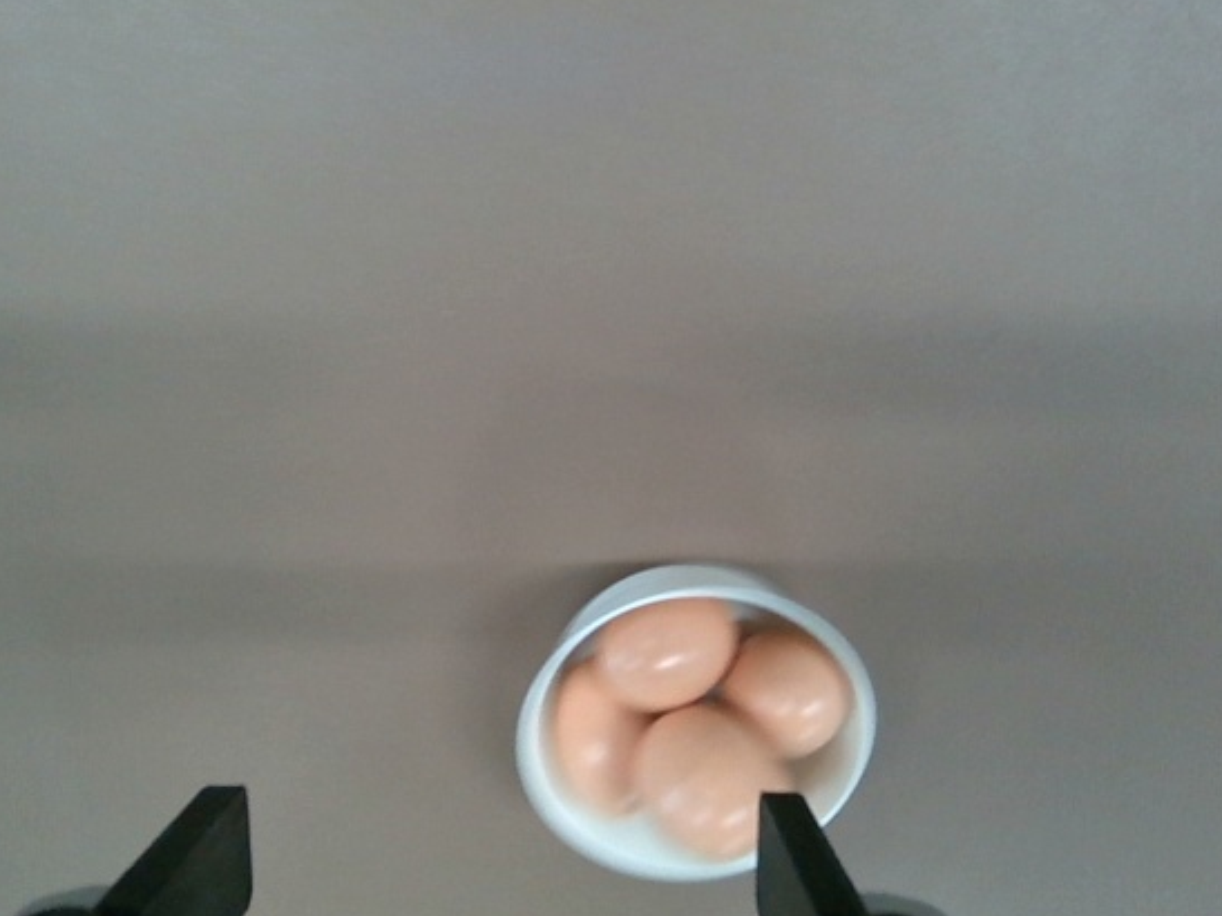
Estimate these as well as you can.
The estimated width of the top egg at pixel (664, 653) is 1.4 inches.
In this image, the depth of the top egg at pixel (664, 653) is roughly 11.1 inches.
